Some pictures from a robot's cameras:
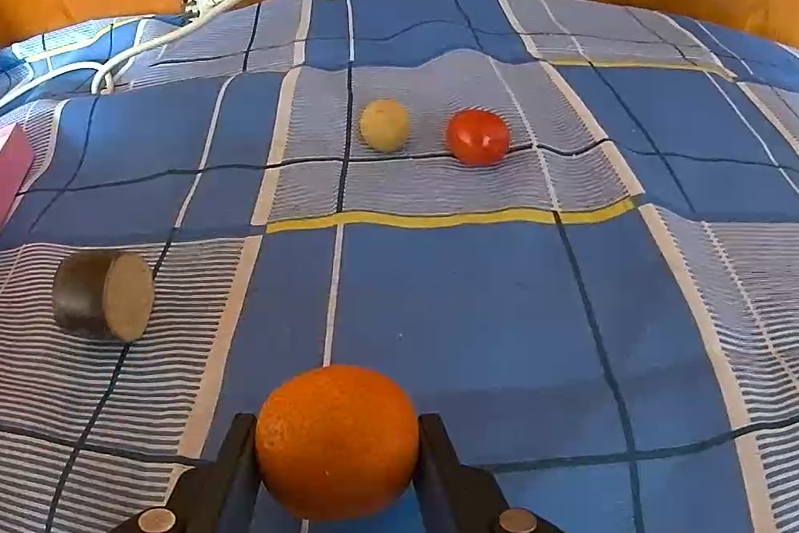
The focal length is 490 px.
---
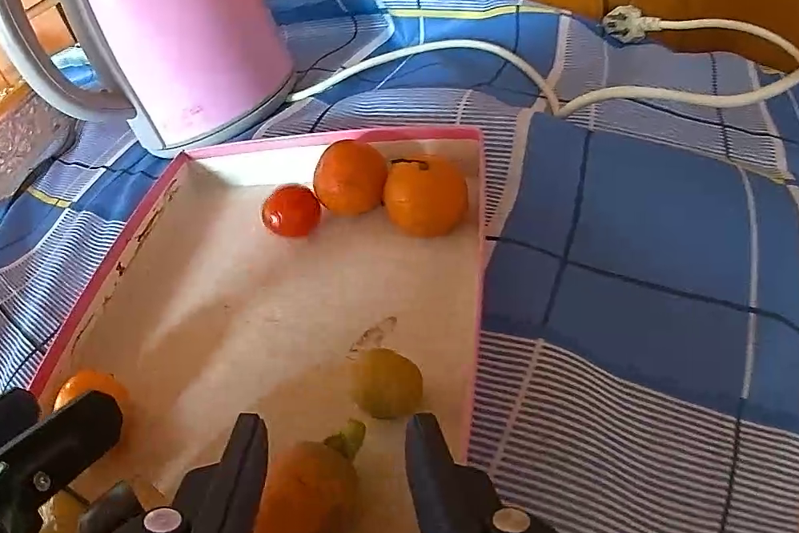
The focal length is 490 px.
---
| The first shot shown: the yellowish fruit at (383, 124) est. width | 2.6 centimeters |
